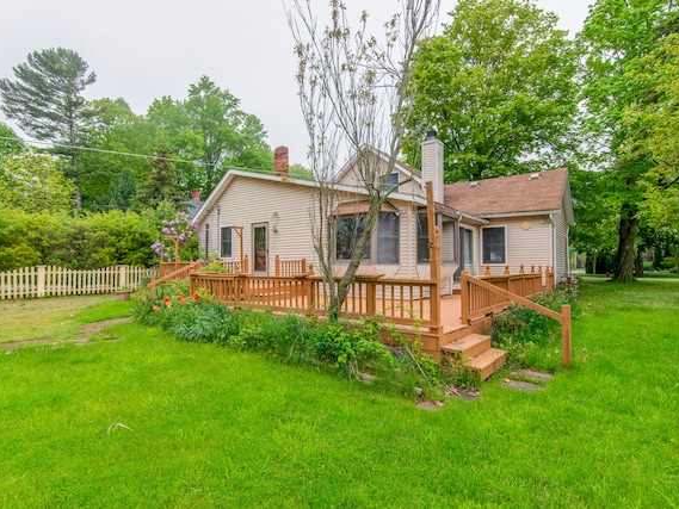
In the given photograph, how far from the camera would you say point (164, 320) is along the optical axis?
6.60m

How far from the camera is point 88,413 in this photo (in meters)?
3.22

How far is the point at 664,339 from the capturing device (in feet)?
19.1

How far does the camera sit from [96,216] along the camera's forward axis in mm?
13536

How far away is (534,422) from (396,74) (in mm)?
4195

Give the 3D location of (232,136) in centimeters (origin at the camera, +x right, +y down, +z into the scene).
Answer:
(-939, -1033, 3014)

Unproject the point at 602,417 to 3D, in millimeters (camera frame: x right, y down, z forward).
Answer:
(2441, 1521, 3224)

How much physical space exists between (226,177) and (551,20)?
58.9 feet

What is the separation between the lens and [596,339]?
599 centimetres

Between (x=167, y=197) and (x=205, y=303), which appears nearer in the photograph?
(x=205, y=303)

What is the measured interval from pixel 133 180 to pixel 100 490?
2941 cm

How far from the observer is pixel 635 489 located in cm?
225

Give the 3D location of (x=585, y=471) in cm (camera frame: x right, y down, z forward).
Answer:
(172, 152, 243)

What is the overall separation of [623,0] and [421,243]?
14864 millimetres

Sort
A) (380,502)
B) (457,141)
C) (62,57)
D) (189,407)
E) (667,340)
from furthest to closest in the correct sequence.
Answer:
(62,57)
(457,141)
(667,340)
(189,407)
(380,502)

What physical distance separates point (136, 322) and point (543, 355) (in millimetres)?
7562

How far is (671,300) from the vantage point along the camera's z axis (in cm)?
1016

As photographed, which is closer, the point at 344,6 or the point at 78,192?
the point at 344,6

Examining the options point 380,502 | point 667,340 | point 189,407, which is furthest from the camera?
point 667,340

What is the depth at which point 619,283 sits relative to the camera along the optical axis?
16398 mm

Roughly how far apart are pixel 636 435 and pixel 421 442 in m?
1.82

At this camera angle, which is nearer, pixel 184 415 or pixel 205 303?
pixel 184 415

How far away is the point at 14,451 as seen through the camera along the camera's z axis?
2.62 meters
